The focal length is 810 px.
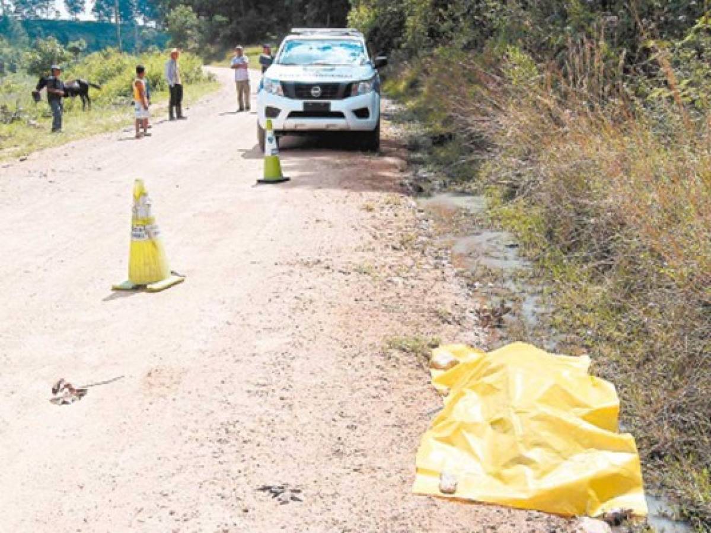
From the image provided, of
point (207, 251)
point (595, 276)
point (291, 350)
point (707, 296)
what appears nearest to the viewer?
point (707, 296)

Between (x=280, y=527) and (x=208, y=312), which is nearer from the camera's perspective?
(x=280, y=527)

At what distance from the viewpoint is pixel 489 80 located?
11500mm

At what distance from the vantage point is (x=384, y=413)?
4.41m

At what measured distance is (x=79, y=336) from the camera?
216 inches

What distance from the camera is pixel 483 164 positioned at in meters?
11.0

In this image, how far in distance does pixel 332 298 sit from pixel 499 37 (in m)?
8.47

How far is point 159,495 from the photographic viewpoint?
140 inches

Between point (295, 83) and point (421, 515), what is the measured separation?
10090 mm

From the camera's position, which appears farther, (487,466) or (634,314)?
(634,314)

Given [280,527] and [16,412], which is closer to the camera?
[280,527]

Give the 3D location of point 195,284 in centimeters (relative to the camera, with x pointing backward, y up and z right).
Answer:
(-652, -14, -128)

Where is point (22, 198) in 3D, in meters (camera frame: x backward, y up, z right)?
(-10.34, 0.86, -4.24)

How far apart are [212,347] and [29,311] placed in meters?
1.66

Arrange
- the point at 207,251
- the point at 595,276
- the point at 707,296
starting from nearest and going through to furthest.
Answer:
the point at 707,296 < the point at 595,276 < the point at 207,251

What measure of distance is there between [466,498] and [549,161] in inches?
192

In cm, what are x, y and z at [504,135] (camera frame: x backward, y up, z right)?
(-938, 151, 172)

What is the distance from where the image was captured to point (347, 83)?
41.7 feet

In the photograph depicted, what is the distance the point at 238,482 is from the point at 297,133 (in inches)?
399

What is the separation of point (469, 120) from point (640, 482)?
6936 mm

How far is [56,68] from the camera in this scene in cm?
1836

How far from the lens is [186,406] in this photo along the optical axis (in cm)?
441

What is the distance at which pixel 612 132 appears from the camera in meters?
7.10
